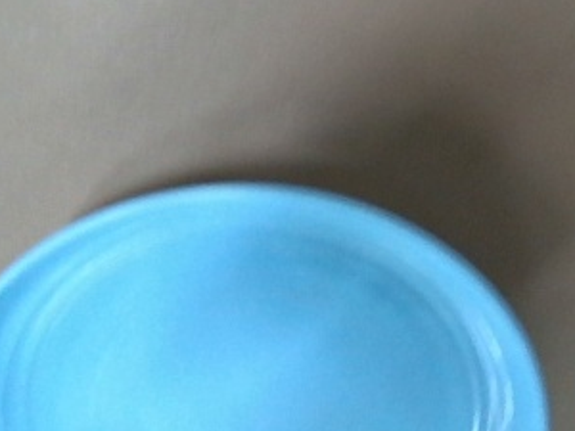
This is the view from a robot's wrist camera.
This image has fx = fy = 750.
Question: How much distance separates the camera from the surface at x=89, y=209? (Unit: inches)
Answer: 9.6

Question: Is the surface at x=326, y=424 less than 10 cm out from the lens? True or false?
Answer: false

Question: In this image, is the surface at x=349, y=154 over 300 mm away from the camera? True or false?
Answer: false

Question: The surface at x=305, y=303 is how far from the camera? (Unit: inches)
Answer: 9.6

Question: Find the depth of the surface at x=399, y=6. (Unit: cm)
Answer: 21.8

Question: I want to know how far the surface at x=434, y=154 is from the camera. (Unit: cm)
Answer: 23.3

